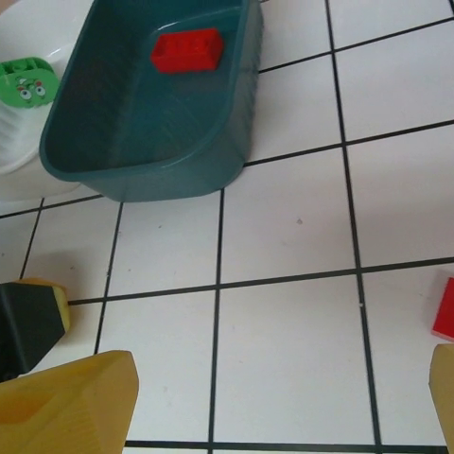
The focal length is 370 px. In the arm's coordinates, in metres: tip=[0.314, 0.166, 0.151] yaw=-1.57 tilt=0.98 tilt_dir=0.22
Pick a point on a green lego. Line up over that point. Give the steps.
Green lego: pixel (26, 82)
Where the gripper would land: (360, 399)
Error right in the picture ~ -0.309 m
Error up in the picture ~ 0.316 m
Picture right, in the arm's axes = (cos(yaw), sin(yaw)) = (cos(-1.57), sin(-1.57)) = (0.001, -1.000)
Picture up, in the arm's axes = (-sin(yaw), cos(yaw)) = (1.000, 0.001)
Move = error right * picture right + error up * picture up = -0.309 * (0.001, -1.000) + 0.316 * (1.000, 0.001) = (0.316, 0.309) m
Goal = tip + move = (0.314, 0.166) + (0.316, 0.309) = (0.630, 0.475) m
Length of the move = sqrt(0.316**2 + 0.309**2) = 0.442 m
Lined up already (within 0.02 m)? 0.442 >= 0.02, so no
